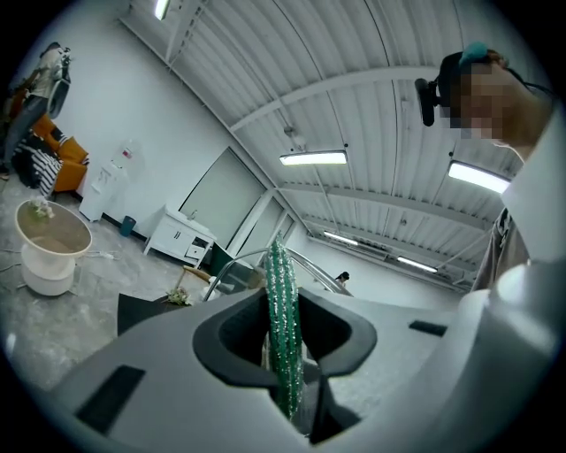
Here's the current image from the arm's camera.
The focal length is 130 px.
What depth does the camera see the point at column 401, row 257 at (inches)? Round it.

around 110 inches

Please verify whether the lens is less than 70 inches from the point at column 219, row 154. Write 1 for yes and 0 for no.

0

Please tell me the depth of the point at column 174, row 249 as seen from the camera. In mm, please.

around 1852 millimetres

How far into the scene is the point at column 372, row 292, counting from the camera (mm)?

around 3468 millimetres

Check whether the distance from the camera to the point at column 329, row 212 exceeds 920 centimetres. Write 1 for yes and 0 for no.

0

